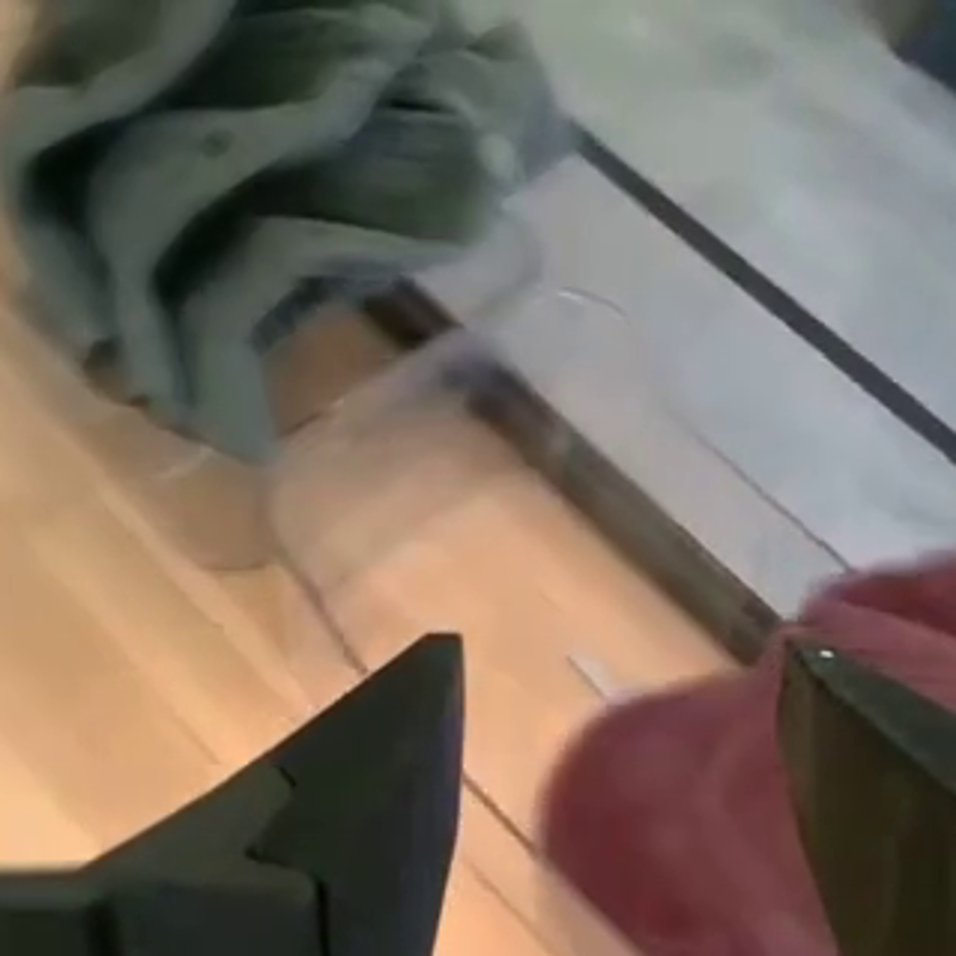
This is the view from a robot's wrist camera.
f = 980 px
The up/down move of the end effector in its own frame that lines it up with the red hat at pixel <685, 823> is 13.5 centimeters down.
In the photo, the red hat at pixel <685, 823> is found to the right of the gripper.
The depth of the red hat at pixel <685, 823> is 30.3 centimeters.
